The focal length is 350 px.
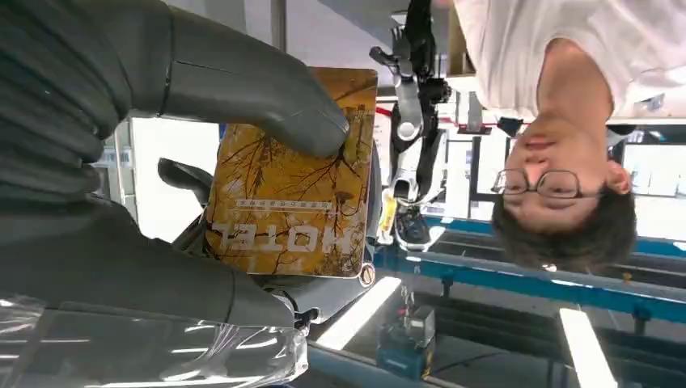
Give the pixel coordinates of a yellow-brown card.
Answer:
(288, 194)

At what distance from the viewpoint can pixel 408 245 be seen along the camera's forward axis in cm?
193.5

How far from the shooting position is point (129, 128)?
2.866 m

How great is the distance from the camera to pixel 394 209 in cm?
193.4
